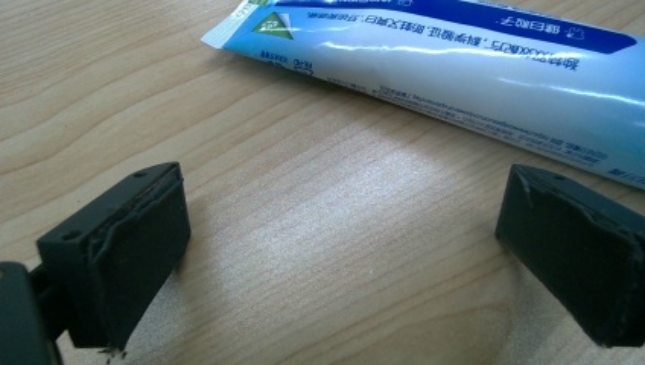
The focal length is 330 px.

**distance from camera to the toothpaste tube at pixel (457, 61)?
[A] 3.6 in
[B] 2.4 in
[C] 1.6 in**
A

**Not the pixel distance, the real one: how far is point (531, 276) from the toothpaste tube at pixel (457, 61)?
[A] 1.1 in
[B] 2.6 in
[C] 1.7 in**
B

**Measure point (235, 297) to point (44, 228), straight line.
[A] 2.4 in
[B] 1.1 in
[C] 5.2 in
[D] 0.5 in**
A

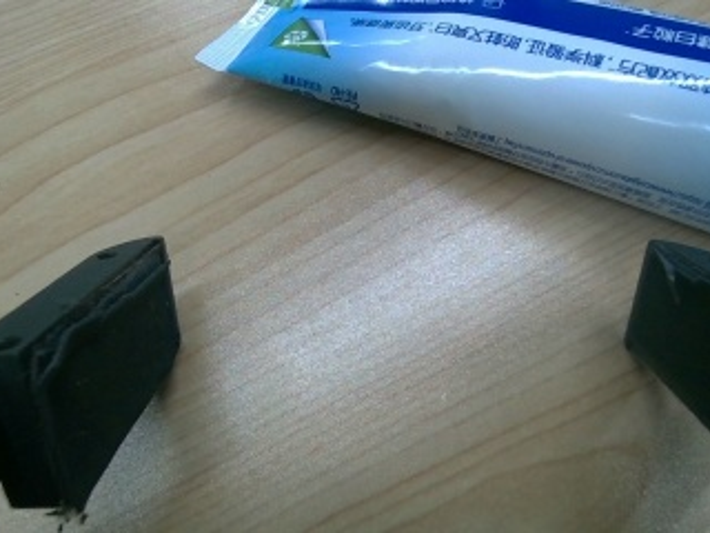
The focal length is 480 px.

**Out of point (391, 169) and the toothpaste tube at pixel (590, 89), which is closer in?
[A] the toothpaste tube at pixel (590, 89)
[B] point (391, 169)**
A

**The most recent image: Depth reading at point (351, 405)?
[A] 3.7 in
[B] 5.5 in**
A

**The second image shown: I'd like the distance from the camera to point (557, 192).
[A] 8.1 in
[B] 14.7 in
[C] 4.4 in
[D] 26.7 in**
C

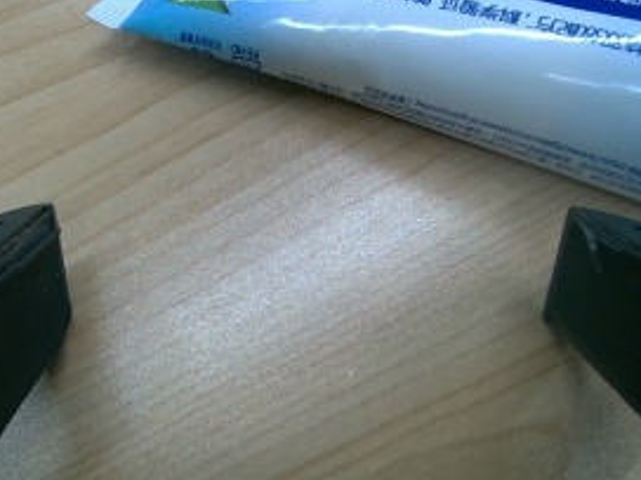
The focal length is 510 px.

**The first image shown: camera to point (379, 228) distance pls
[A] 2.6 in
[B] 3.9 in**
B

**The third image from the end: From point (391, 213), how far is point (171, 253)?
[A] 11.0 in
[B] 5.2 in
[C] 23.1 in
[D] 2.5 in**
D

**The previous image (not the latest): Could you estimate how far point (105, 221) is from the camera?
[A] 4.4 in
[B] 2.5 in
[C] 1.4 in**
A

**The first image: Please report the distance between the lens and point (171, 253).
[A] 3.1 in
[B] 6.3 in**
A

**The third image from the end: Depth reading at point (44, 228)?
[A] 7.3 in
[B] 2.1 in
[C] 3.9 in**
C

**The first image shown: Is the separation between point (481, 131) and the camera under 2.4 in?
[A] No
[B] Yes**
A

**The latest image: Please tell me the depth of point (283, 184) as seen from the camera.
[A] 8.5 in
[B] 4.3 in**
B

